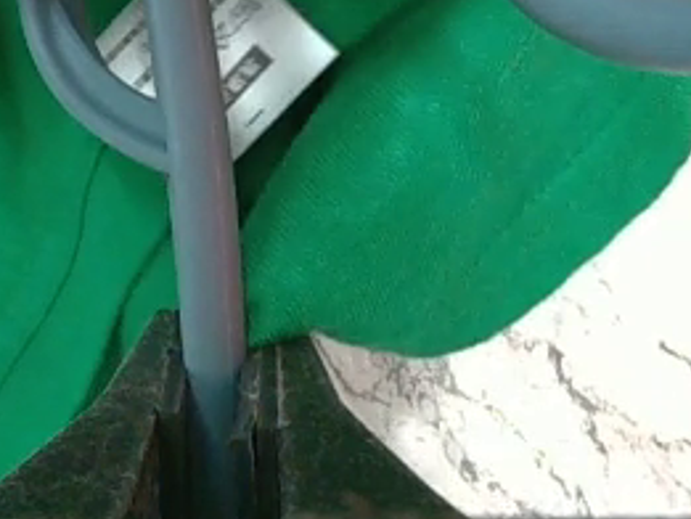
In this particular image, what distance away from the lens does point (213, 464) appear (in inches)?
4.57

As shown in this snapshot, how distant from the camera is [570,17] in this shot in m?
0.088

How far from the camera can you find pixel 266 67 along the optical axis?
0.136 meters

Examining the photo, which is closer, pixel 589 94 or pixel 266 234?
pixel 266 234

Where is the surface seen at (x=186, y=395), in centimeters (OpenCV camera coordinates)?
(-1.7, 1.5, 11.3)

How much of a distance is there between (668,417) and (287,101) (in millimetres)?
117

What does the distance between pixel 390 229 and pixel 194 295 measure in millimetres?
31

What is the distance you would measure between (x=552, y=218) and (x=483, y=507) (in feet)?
0.233

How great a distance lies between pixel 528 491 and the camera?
0.213m

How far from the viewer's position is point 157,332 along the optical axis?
0.132 meters

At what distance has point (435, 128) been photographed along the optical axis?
0.137 metres

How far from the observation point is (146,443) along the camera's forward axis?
0.314 ft

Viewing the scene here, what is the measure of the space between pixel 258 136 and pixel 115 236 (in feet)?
0.175

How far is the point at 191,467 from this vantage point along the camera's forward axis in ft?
0.297

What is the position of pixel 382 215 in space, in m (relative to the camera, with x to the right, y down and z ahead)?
(0.005, -0.006, 0.136)

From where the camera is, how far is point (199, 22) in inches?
4.43

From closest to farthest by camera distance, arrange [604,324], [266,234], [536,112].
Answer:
[266,234] → [536,112] → [604,324]

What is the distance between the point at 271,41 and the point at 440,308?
0.049m

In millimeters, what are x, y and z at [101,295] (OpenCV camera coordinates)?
(-43, 6, 183)

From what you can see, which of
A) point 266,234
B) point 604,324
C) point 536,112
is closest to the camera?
point 266,234

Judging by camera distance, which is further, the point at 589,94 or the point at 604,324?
the point at 604,324

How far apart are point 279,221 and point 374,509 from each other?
0.056 m
